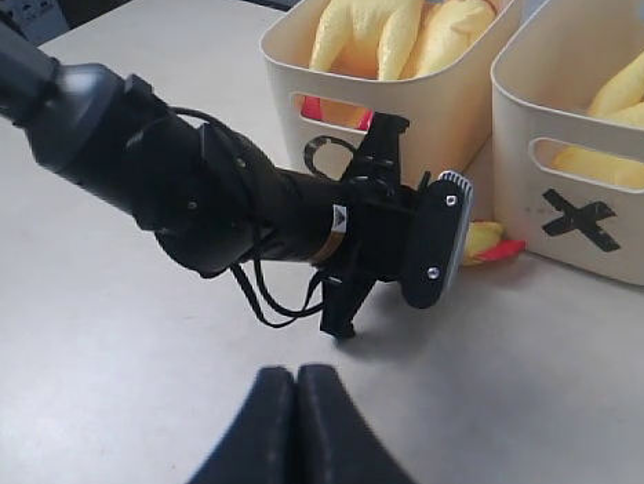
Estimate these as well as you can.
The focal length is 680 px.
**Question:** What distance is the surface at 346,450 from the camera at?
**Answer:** Somewhere near 8.7 centimetres.

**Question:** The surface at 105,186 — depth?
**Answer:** About 31.3 centimetres from the camera.

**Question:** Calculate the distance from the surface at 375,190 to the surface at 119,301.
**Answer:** Somewhere around 26.7 centimetres.

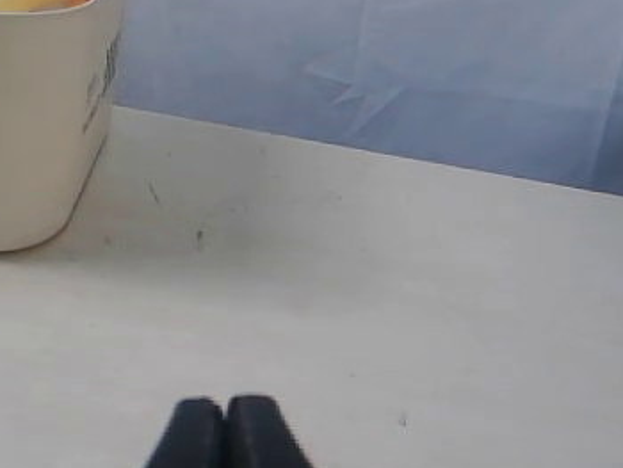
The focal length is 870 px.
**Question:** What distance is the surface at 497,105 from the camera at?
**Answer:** Somewhere near 78.8 centimetres.

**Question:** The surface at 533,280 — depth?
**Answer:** About 55.9 centimetres from the camera.

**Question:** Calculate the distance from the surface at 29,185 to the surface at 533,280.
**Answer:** Somewhere around 30.8 centimetres.

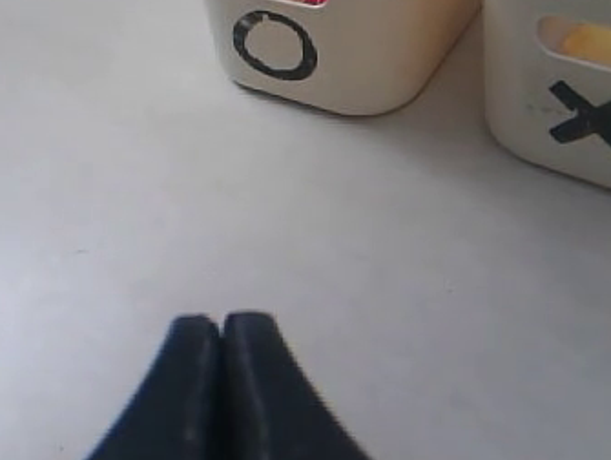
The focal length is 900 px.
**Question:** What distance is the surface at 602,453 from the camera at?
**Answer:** Somewhere near 43.6 centimetres.

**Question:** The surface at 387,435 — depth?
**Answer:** About 44.8 centimetres from the camera.

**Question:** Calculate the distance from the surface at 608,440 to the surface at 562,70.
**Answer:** Somewhere around 18.7 centimetres.

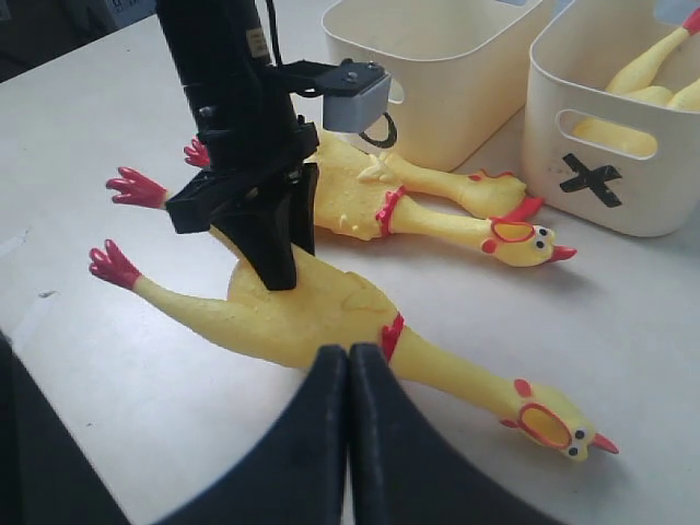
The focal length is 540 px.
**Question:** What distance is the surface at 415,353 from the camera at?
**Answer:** Somewhere near 33.5 centimetres.

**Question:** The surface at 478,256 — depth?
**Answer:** About 50.2 centimetres from the camera.

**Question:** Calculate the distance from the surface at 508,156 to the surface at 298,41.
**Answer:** Somewhere around 41.0 centimetres.

